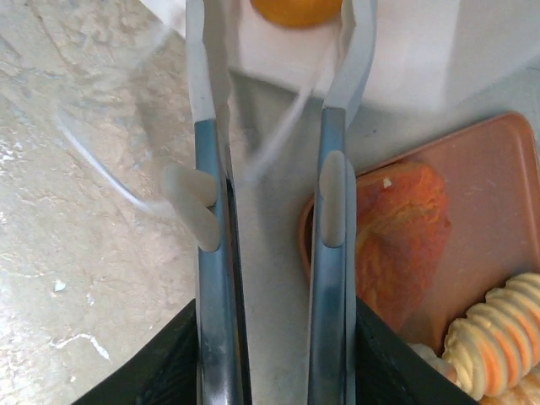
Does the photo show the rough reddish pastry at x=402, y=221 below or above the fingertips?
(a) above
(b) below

a

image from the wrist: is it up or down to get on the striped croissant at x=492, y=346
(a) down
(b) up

a

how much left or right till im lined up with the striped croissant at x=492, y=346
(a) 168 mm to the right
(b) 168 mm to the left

a

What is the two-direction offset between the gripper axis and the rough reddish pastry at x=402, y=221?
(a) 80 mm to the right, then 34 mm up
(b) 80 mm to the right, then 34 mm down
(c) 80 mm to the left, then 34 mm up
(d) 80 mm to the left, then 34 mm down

b

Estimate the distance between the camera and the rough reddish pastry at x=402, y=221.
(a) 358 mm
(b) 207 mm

b

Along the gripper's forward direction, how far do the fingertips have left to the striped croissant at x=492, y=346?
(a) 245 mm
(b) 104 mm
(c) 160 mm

b

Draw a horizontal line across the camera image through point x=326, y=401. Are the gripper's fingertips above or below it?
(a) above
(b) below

a

